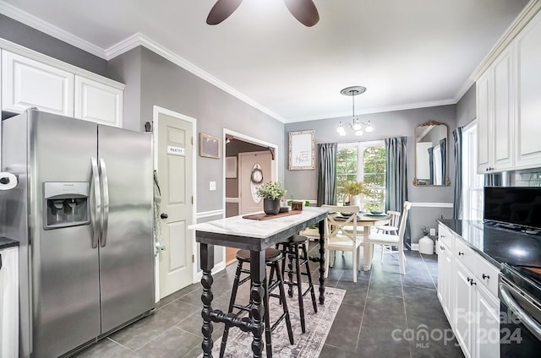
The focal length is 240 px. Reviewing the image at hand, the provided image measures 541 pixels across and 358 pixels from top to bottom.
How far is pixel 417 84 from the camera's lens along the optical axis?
383cm

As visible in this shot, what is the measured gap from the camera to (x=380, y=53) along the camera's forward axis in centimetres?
291

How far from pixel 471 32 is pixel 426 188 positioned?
2.95 meters

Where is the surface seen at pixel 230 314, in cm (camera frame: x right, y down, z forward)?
(-27, 91, 164)

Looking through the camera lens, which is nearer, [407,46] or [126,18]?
[126,18]

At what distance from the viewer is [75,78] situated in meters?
2.31

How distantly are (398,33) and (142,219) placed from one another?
10.3 ft

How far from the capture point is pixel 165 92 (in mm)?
2852

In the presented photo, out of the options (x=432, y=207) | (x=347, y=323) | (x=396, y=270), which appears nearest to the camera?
(x=347, y=323)

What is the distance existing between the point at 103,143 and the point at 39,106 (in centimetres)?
67

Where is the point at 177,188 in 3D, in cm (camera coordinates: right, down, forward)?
(-115, 12, 299)

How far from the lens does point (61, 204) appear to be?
72.1 inches

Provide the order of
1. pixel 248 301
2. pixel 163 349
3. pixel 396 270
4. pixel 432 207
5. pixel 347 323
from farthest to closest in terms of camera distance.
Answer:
pixel 432 207
pixel 396 270
pixel 248 301
pixel 347 323
pixel 163 349

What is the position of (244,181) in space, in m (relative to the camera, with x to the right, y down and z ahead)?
(-0.69, 0.08, 6.50)

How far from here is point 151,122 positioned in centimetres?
267

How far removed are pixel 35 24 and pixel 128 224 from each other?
2055 millimetres

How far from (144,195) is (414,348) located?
2667 mm

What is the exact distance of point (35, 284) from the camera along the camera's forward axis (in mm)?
1655

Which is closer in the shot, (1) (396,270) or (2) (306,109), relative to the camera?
(1) (396,270)

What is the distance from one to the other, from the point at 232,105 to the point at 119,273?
2.89 metres

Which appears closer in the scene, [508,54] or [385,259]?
[508,54]

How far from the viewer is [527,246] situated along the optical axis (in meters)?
1.55

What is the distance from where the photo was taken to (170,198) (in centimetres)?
290
